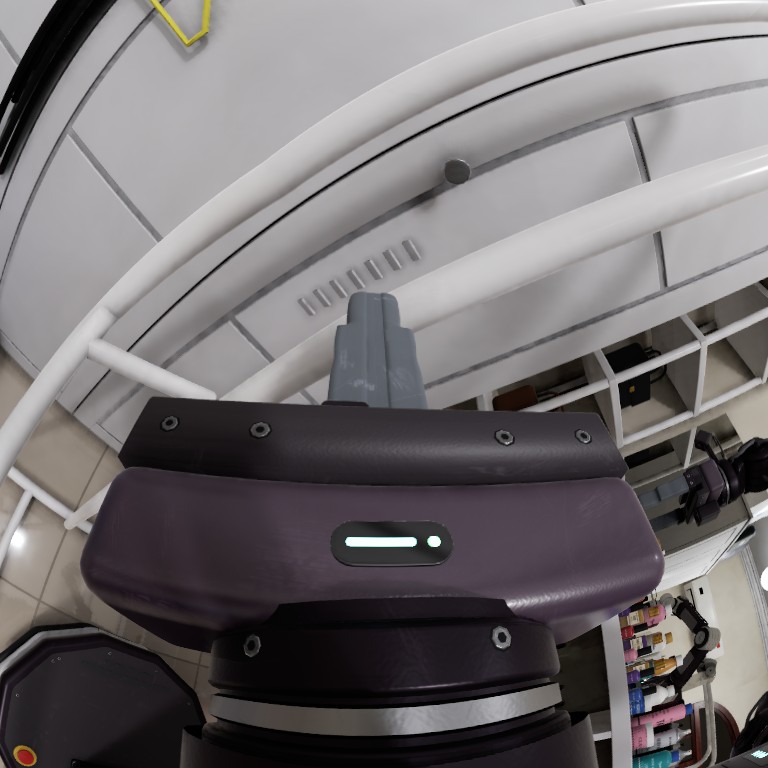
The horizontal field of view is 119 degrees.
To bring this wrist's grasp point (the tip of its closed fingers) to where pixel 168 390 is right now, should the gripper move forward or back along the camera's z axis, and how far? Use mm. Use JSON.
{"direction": "forward", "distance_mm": 140}

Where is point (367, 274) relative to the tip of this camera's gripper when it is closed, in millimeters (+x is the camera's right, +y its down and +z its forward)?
(-16, -111, 308)

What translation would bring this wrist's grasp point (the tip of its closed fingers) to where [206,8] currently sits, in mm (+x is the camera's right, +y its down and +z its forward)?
(-182, -364, 51)

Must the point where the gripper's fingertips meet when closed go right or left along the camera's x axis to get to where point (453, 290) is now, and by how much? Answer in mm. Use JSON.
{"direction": "right", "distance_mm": 40}

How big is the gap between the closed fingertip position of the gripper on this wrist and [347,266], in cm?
32.8

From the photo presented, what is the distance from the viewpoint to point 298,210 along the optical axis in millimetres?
410

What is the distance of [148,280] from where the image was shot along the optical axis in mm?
236

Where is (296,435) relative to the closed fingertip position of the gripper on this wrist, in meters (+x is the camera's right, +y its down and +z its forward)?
(-0.012, 0.041, -0.090)

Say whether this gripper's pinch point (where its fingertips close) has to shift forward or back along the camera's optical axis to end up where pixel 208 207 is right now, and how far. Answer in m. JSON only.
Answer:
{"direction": "forward", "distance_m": 0.042}

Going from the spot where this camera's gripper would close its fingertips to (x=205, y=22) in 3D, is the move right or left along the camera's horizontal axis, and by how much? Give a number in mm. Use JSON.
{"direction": "left", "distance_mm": 184}

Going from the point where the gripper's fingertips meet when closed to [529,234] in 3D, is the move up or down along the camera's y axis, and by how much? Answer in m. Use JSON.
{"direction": "up", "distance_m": 0.043}

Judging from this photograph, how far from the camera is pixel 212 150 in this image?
0.351 meters

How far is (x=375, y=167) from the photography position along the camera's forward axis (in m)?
0.371

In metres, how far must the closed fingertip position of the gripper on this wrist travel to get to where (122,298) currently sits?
0.230

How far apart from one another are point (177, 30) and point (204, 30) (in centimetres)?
3.6

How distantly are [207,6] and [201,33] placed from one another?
1.34 inches

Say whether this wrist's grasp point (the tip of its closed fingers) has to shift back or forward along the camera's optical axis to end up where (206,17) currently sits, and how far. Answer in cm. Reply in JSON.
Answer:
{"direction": "forward", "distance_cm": 5.9}

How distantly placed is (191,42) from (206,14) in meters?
0.037

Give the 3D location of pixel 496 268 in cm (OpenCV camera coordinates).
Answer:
(5.6, -5.7, 17.2)
